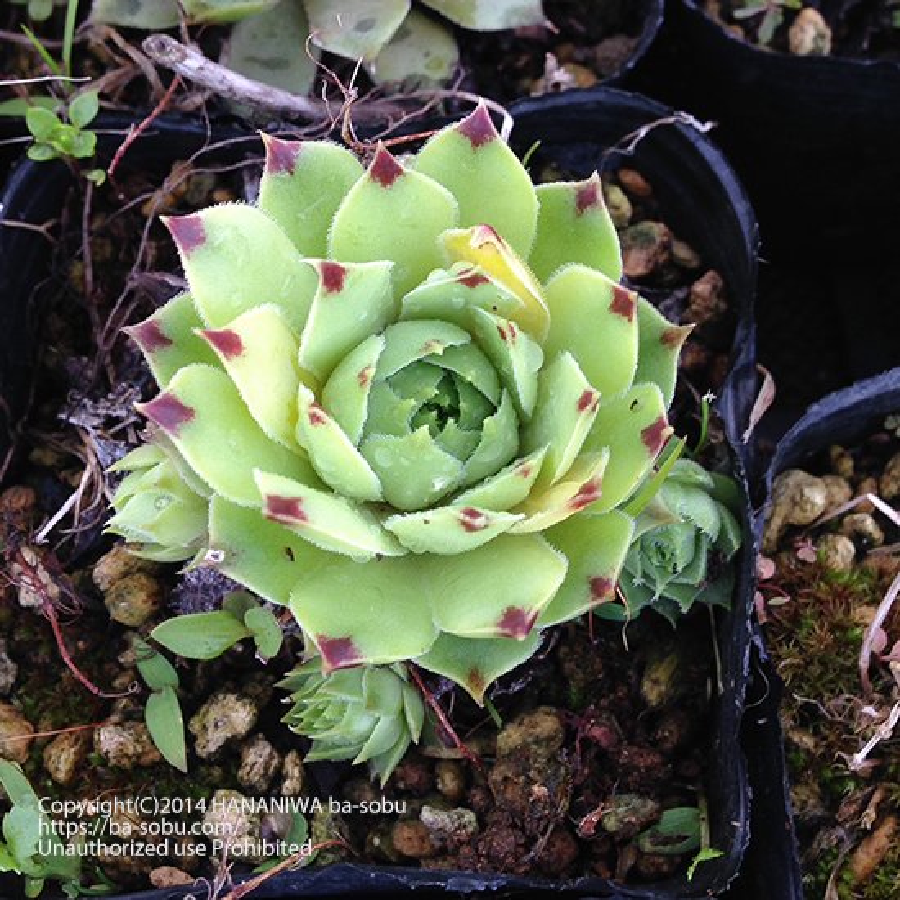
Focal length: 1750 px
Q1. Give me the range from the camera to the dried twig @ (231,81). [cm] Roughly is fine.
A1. about 24 centimeters

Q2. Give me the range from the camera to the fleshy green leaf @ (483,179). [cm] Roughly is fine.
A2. about 20 centimeters

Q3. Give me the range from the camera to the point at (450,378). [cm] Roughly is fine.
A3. about 20 centimeters

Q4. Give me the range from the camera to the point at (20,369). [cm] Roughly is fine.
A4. about 25 centimeters

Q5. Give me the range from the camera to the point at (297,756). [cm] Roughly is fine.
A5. about 23 centimeters

